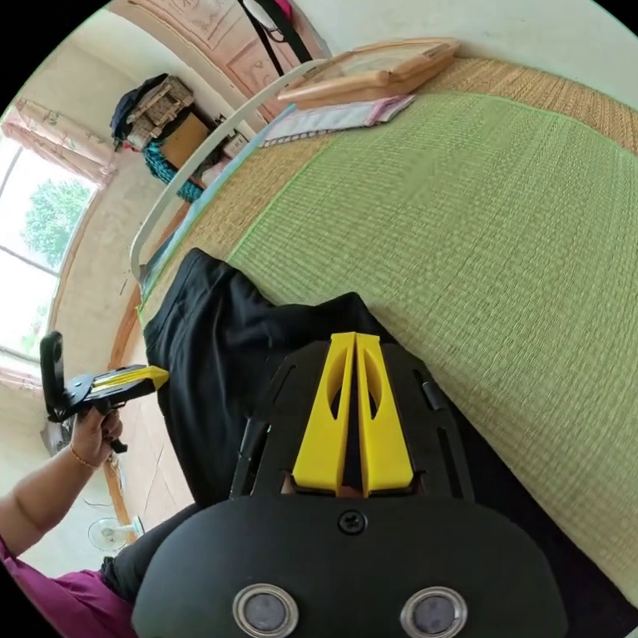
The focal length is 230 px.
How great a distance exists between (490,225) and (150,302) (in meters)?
0.757

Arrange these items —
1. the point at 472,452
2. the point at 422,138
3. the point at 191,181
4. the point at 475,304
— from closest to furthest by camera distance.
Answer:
the point at 472,452 → the point at 475,304 → the point at 422,138 → the point at 191,181

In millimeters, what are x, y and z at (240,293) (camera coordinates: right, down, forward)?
(-104, -35, 304)

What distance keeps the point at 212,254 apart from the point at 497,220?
487mm

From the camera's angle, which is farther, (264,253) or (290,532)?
(264,253)

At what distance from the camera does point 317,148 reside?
414 millimetres

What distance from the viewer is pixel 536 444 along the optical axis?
11.5cm

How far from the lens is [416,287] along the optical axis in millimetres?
218

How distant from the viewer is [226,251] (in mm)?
430

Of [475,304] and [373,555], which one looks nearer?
[373,555]

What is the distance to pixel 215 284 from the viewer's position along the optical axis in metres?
0.332

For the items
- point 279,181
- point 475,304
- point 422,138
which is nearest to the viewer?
point 475,304

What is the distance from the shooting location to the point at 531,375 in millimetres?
137

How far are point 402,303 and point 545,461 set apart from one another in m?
0.198

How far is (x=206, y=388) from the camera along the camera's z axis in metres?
0.285

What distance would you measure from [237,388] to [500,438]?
27.0 centimetres

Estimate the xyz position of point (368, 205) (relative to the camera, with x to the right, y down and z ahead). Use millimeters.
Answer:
(62, -152, 288)

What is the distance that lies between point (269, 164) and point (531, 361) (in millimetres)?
612

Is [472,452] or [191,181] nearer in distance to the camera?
[472,452]

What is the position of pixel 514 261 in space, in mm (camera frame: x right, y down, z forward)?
(185, -62, 172)

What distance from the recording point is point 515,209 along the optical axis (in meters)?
0.183

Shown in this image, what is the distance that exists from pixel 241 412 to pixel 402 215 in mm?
295

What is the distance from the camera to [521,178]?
0.610 feet
